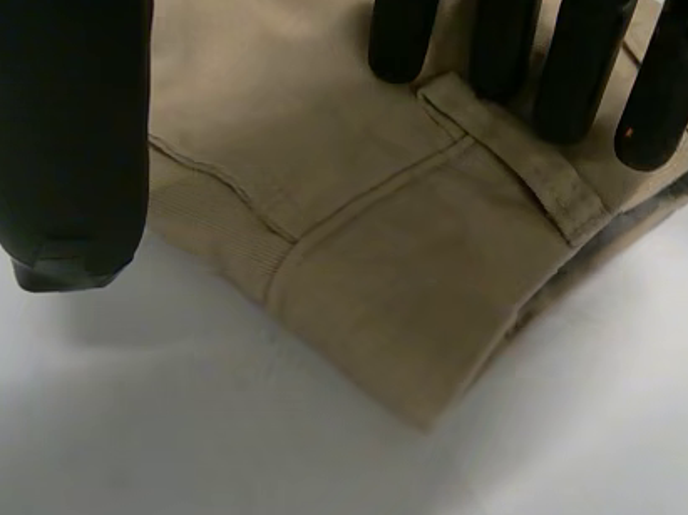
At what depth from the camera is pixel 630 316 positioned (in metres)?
0.187

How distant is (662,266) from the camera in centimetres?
21.2

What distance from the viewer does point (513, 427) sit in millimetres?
143

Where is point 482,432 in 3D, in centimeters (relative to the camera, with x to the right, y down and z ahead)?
(3.0, 3.7, 13.8)

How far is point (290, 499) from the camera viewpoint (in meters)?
0.115

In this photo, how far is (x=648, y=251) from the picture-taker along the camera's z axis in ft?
0.699

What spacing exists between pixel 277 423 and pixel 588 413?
7.9 cm

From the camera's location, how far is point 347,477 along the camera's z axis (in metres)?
0.121

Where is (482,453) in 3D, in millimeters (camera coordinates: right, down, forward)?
(29, 41, 135)

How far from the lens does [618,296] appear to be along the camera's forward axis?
190 mm

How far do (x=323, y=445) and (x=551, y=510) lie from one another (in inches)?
1.97

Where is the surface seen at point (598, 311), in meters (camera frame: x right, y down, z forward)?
(0.072, 0.015, 0.182)

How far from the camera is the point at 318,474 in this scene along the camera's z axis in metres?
0.119

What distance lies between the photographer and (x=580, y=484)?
0.140 m

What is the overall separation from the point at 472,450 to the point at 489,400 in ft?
0.047
